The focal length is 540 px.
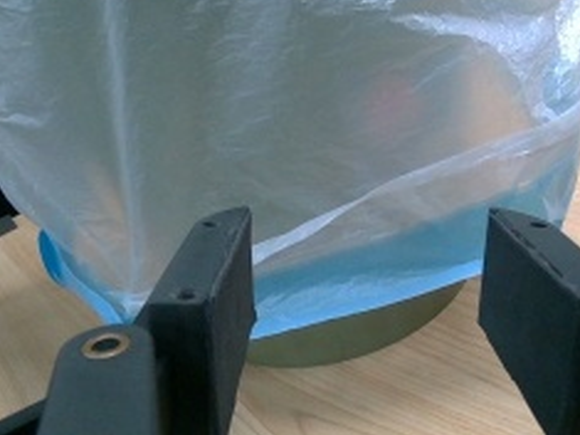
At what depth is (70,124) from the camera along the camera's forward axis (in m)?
0.188

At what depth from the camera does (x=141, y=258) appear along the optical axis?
7.98 inches

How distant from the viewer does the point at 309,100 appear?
0.173 metres

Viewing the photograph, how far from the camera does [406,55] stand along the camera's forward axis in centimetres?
16.8

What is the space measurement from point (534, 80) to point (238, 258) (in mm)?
139

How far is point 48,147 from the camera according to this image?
0.193 metres

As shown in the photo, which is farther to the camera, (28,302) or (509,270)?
(28,302)

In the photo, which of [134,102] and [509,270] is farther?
[134,102]

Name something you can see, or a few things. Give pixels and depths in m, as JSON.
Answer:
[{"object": "metal bowl", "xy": [356, 337], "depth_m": 0.236}]

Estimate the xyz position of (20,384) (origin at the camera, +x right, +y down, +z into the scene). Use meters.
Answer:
(-0.147, 0.092, 0.302)

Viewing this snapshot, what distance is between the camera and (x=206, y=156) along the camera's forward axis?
0.184 metres

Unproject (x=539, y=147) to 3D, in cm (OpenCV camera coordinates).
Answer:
(8.7, -2.4, 18.1)

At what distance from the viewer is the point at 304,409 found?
0.226m

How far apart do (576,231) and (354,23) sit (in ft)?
0.605

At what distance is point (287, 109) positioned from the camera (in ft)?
0.572

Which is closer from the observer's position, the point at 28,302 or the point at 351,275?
the point at 351,275

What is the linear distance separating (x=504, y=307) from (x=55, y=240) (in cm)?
18.0
